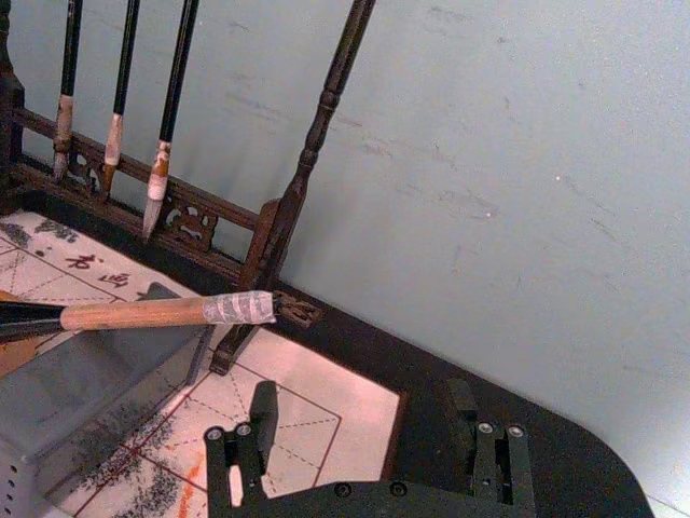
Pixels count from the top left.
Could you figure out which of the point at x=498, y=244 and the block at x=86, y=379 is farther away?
point at x=498, y=244
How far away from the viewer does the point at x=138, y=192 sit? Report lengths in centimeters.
47.2
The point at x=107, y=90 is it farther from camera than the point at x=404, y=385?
yes
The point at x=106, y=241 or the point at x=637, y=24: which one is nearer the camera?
point at x=637, y=24
